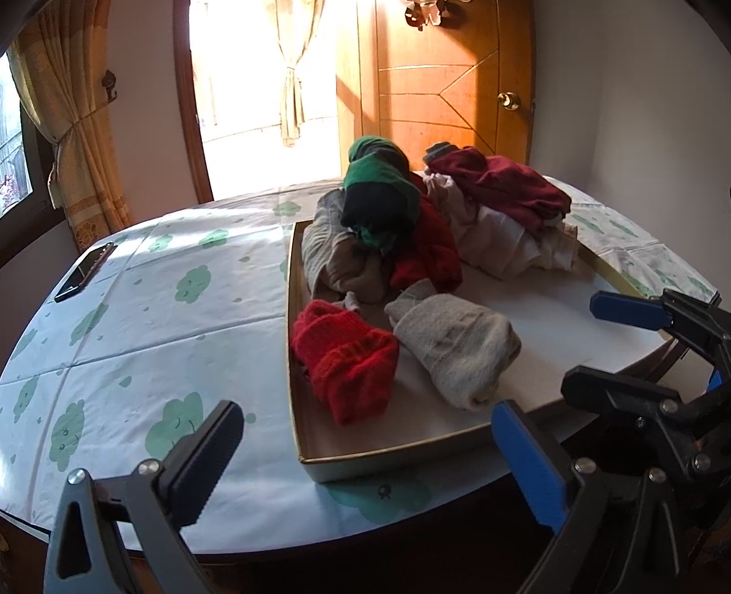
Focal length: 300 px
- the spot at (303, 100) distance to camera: 232 centimetres
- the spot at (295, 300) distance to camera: 21 centimetres
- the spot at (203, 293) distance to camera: 25 centimetres
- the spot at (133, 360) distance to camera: 19 centimetres
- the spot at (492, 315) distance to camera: 14 centimetres
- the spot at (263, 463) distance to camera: 13 centimetres
